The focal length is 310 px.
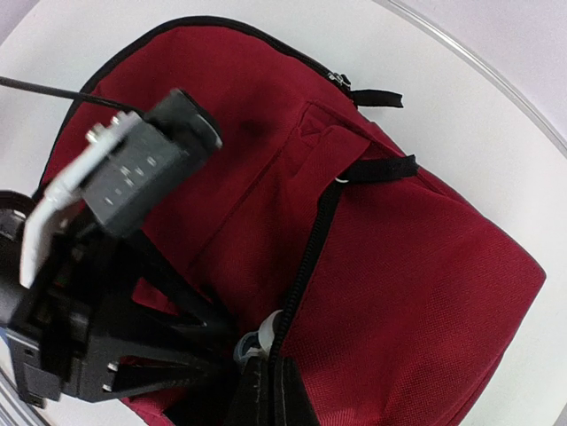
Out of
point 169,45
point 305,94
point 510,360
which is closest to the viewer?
point 305,94

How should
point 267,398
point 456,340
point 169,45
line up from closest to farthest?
point 267,398
point 456,340
point 169,45

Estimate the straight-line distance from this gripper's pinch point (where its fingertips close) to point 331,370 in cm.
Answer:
5.4

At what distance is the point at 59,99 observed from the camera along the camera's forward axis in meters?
0.31

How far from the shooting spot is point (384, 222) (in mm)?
152

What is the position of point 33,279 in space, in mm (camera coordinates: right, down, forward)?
(-97, 26, 92)

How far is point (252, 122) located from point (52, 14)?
478 mm

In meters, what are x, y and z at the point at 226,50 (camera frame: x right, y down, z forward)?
(-0.037, -0.120, 0.201)

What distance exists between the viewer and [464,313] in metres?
0.13

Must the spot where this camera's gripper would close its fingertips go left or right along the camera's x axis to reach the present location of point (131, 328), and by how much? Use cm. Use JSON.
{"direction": "left", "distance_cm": 5.9}

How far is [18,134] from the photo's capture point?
1.005 ft

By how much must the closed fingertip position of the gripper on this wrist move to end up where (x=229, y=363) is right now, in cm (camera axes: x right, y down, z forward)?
(-2.7, 2.7, 5.2)

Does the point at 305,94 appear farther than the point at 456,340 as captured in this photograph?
Yes

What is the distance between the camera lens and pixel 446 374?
126 millimetres

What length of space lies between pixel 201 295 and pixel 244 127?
109 mm

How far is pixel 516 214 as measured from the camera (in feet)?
0.94

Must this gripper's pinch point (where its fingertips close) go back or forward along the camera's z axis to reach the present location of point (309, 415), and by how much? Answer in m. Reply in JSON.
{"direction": "back", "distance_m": 0.034}

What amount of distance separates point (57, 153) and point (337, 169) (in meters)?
0.23

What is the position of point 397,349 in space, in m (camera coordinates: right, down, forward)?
(0.060, 0.068, 0.135)

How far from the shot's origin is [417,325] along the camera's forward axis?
0.447 ft

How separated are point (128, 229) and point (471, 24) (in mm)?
455

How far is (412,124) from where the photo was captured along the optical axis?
0.30 metres

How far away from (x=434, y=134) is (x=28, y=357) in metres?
0.37

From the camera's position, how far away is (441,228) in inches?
5.69

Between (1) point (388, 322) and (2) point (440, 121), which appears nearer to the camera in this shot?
(1) point (388, 322)

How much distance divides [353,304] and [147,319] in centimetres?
9.7
